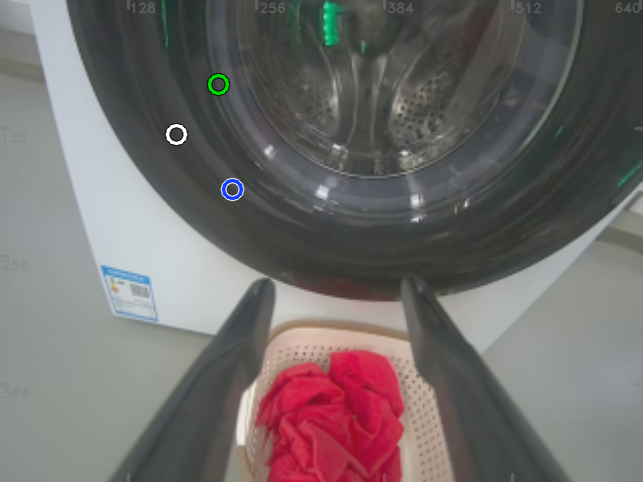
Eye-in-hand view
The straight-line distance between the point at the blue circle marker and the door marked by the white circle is 2.6 inches.
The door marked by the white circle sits 11.1 inches from the camera.
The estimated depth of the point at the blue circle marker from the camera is 12.3 inches.
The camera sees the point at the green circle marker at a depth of 11.2 inches.
